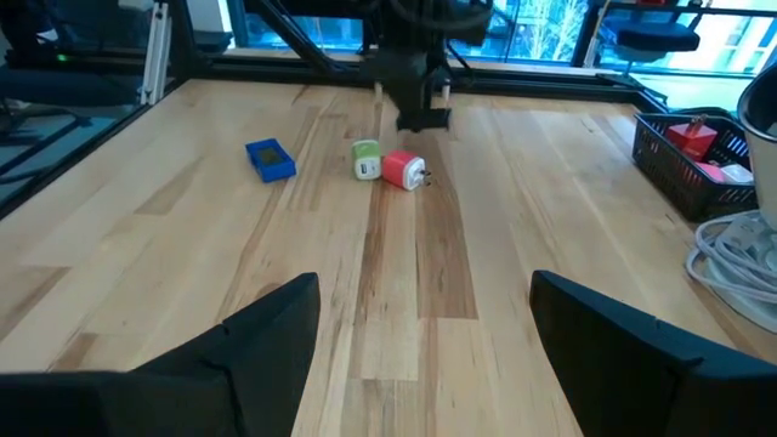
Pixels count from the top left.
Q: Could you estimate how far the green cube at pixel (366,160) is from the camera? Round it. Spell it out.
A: forty centimetres
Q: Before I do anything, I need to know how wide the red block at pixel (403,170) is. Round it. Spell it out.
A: five centimetres
